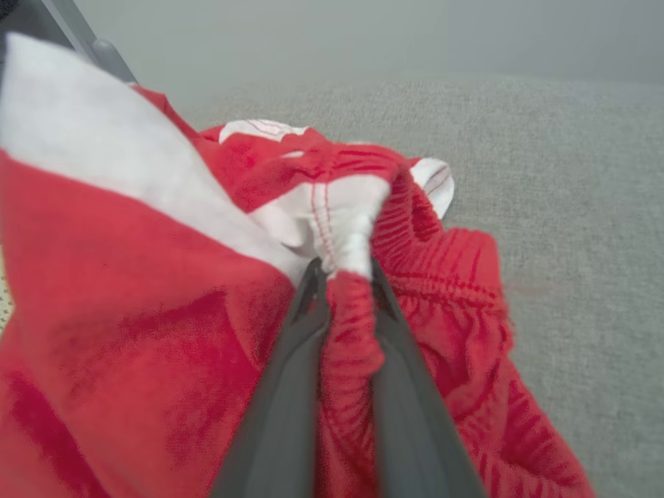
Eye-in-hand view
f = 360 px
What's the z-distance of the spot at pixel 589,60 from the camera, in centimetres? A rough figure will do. 42
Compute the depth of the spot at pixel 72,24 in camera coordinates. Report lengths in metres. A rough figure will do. 0.58
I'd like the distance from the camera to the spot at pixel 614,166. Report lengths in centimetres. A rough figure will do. 16
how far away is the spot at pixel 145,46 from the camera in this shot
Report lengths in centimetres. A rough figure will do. 59
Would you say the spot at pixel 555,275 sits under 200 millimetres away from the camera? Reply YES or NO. YES
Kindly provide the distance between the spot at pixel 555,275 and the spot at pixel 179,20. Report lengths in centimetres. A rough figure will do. 62
